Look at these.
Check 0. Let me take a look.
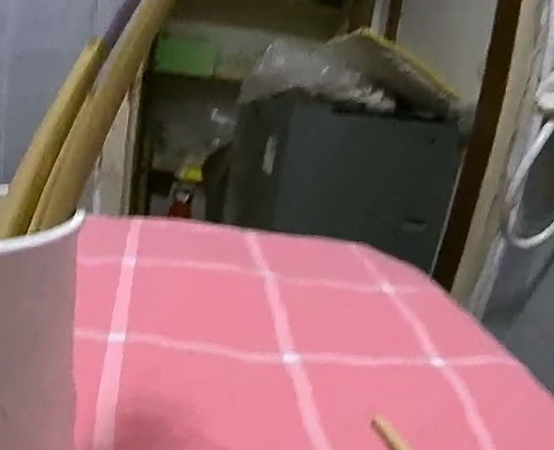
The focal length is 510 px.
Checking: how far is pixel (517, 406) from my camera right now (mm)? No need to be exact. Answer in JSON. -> {"answer_mm": 303}
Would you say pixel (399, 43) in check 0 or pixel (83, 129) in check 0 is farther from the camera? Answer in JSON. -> {"answer": "pixel (399, 43) in check 0"}
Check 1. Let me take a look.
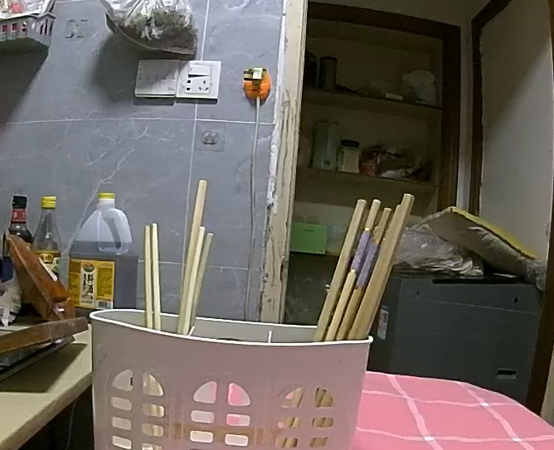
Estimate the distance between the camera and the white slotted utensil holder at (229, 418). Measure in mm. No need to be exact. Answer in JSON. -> {"answer_mm": 296}
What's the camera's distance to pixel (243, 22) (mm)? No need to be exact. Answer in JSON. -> {"answer_mm": 1048}
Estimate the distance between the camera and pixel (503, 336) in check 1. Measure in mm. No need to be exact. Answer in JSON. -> {"answer_mm": 1422}
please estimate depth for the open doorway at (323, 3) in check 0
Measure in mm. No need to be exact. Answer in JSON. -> {"answer_mm": 2035}
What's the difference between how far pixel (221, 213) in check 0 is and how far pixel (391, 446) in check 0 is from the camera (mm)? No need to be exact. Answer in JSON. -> {"answer_mm": 1531}
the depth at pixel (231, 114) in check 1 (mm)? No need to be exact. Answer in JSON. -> {"answer_mm": 1039}
